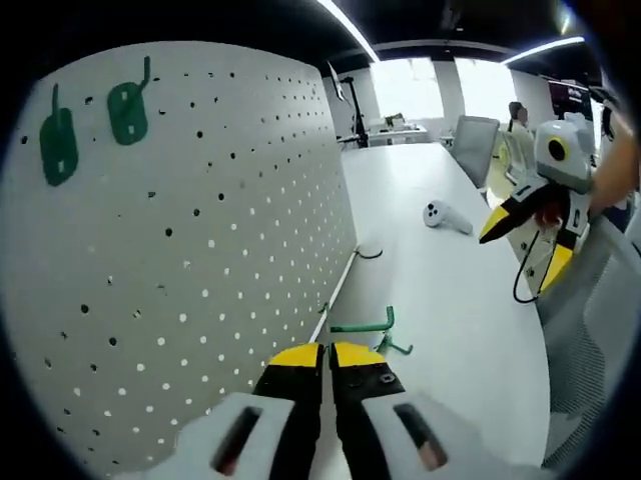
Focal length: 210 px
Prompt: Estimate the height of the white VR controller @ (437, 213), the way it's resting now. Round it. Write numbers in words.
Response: two inches

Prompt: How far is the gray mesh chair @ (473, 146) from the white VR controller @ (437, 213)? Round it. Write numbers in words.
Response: thirty inches

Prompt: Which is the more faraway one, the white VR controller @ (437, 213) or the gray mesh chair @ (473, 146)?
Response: the gray mesh chair

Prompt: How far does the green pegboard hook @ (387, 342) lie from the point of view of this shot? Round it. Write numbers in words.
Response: ten inches

